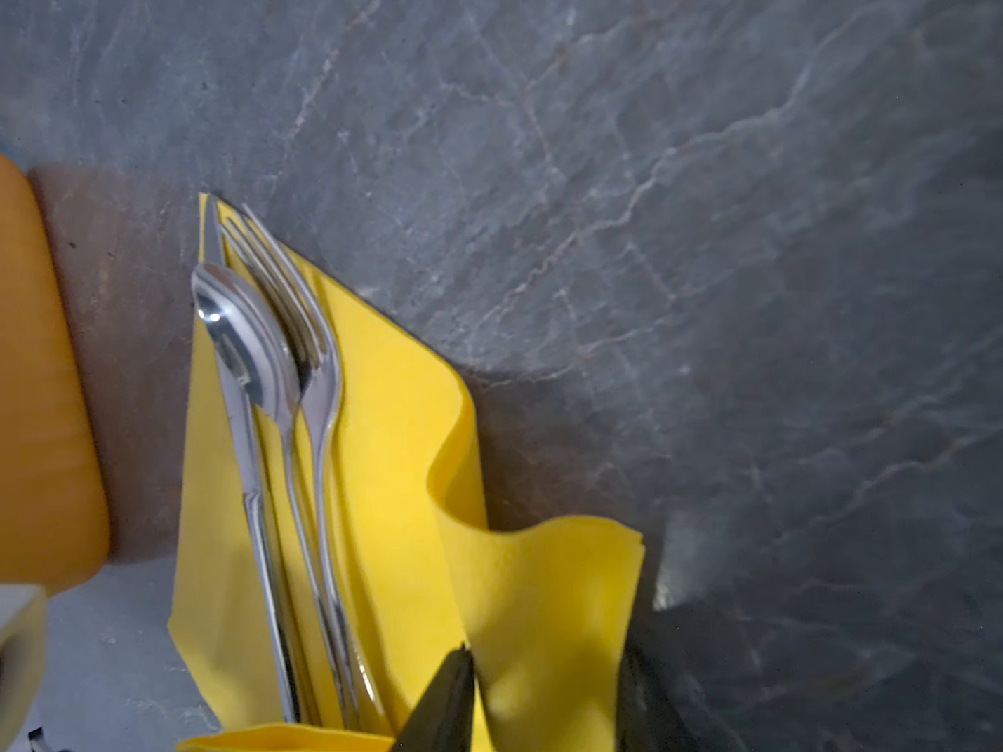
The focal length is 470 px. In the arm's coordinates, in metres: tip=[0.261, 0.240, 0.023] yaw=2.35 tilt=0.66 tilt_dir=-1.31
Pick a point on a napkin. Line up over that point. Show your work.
Napkin: pixel (529, 594)
Going straight down, the gripper lands at: (537, 674)
Offset right in the picture ≈ -0.001 m
Offset up in the picture ≈ 0.016 m
Picture right, in the arm's axes = (cos(yaw), sin(yaw)) = (cos(2.35), sin(2.35)) = (-0.703, 0.711)
Picture up, in the arm's axes = (-sin(yaw), cos(yaw)) = (-0.711, -0.703)
Move = offset right * picture right + offset up * picture up = -0.001 * (-0.703, 0.711) + 0.016 * (-0.711, -0.703) = (-0.011, -0.012) m
New position = tip + move = (0.261, 0.240) + (-0.011, -0.012) = (0.250, 0.228) m
Distance to move = sqrt((-0.011)^2 + (-0.012)^2) = 0.016 m
Already lined up (within 0.02 m)? 0.016 < 0.02, so yes
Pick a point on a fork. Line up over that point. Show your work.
Fork: pixel (262, 252)
Going straight down, the gripper lands at: (537, 674)
Offset right in the picture ≈ -0.103 m
Offset up in the picture ≈ 0.085 m
Picture right, in the arm's axes = (cos(yaw), sin(yaw)) = (cos(2.35), sin(2.35)) = (-0.703, 0.711)
Picture up, in the arm's axes = (-sin(yaw), cos(yaw)) = (-0.711, -0.703)
Move = offset right * picture right + offset up * picture up = -0.103 * (-0.703, 0.711) + 0.085 * (-0.711, -0.703) = (0.012, -0.133) m
New position = tip + move = (0.261, 0.240) + (0.012, -0.133) = (0.273, 0.107) m
Distance to move = sqrt(0.012^2 + (-0.133)^2) = 0.134 m
Already lined up (within 0.02 m)? 0.134 >= 0.02, so no
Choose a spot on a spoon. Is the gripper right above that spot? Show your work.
Spoon: pixel (238, 320)
Going straight down, the gripper lands at: (537, 674)
Offset right in the picture ≈ -0.094 m
Offset up in the picture ≈ 0.066 m
Picture right, in the arm's axes = (cos(yaw), sin(yaw)) = (cos(2.35), sin(2.35)) = (-0.703, 0.711)
Picture up, in the arm's axes = (-sin(yaw), cos(yaw)) = (-0.711, -0.703)
Move = offset right * picture right + offset up * picture up = -0.094 * (-0.703, 0.711) + 0.066 * (-0.711, -0.703) = (0.019, -0.113) m
New position = tip + move = (0.261, 0.240) + (0.019, -0.113) = (0.280, 0.127) m
Distance to move = sqrt(0.019^2 + (-0.113)^2) = 0.115 m
Lined up (within 0.02 m)? 0.115 >= 0.02, so no
